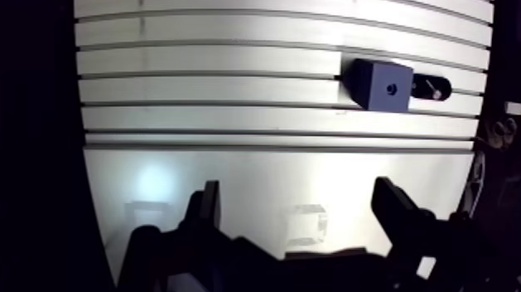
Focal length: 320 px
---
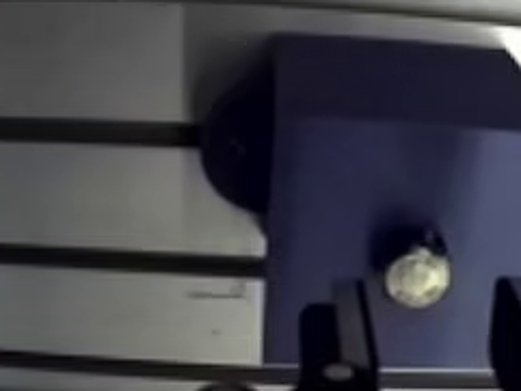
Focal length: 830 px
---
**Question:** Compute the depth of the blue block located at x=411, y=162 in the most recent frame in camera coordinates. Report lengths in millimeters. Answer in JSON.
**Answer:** {"value_mm": 199}

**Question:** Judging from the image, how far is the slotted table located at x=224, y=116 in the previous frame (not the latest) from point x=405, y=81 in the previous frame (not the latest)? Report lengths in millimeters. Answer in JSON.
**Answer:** {"value_mm": 302}

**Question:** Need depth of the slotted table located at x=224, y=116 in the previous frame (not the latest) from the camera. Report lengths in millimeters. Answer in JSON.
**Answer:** {"value_mm": 526}

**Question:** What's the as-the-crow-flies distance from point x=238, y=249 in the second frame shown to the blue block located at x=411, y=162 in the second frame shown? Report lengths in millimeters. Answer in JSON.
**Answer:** {"value_mm": 108}

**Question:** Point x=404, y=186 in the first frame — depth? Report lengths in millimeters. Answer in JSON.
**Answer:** {"value_mm": 599}

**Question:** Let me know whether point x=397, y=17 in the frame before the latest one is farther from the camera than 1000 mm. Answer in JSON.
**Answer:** {"value": false}

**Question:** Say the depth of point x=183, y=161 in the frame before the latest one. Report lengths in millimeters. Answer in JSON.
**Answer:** {"value_mm": 535}

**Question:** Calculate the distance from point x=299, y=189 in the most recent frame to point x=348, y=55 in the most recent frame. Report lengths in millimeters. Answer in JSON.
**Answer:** {"value_mm": 56}

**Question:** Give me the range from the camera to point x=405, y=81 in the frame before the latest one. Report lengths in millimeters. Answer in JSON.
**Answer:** {"value_mm": 457}

